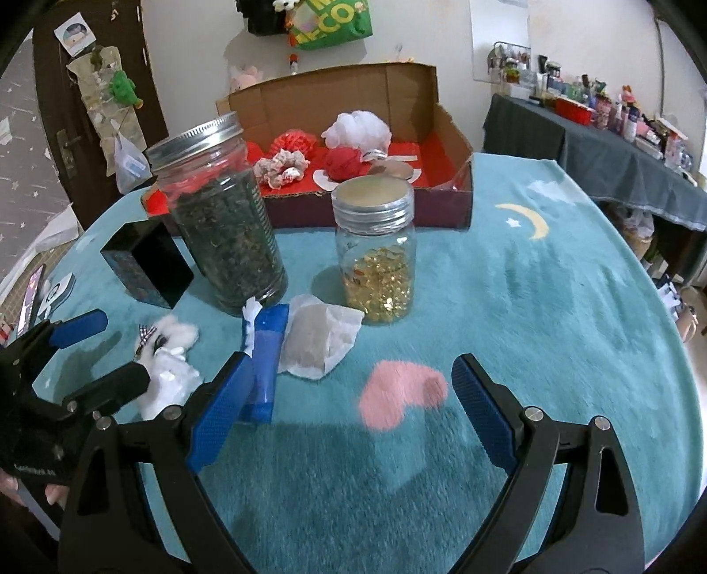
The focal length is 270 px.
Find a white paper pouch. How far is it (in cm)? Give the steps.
Pixel: (320, 334)
Endpoints: (312, 379), (327, 304)
Size in the image = √((327 − 312)² + (379 − 304)²) = 76 px
Real size ≈ 4.3 cm
Distance from the camera = focal length × real size / size in the image = 270 × 4.3 / 76 = 15.3 cm
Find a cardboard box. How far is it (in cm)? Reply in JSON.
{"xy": [398, 92], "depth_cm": 34.3}
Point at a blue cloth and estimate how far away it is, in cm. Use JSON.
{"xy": [563, 317], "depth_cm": 14.4}
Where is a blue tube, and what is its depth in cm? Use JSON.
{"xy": [271, 321], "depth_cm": 15.5}
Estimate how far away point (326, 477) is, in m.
0.102
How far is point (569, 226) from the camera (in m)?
0.213
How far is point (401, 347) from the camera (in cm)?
15.1
